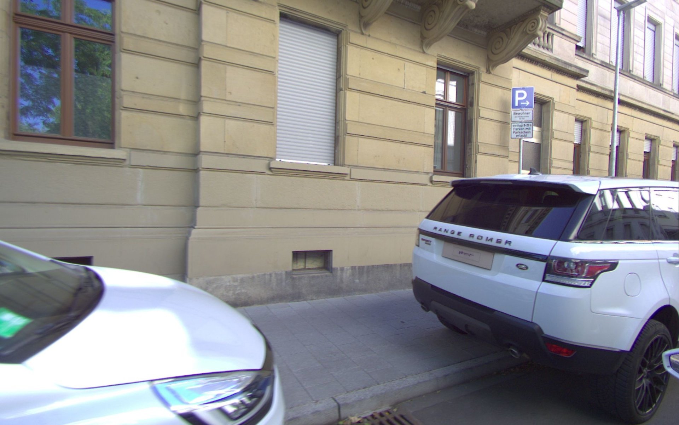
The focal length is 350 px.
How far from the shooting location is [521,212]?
2.67 meters

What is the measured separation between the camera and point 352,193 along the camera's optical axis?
219 inches

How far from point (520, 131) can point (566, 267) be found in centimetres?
539

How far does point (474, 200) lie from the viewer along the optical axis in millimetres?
3077

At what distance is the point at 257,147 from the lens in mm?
4811

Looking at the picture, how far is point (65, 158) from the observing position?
13.2ft

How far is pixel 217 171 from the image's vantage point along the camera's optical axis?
459 centimetres

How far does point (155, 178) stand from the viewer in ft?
14.8

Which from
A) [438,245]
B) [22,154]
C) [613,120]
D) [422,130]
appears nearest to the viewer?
[438,245]

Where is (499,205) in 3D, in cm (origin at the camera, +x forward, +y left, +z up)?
(282, -127, 7)

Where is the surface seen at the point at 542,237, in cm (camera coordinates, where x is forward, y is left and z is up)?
(244, -140, -15)

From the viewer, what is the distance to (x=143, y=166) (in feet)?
14.5

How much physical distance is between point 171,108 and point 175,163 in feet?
2.27

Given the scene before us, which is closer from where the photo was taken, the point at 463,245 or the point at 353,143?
the point at 463,245

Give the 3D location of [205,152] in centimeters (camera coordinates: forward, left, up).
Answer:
(445, 175, 77)

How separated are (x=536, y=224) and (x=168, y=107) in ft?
14.5

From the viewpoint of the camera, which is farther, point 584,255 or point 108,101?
point 108,101

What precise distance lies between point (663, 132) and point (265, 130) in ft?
49.8

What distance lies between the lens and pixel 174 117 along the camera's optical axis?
4.56m

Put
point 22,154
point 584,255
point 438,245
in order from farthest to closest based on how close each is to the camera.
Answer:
point 22,154 > point 438,245 > point 584,255

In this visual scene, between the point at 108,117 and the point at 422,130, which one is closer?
the point at 108,117

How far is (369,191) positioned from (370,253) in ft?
3.21

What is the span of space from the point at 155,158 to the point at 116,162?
43cm
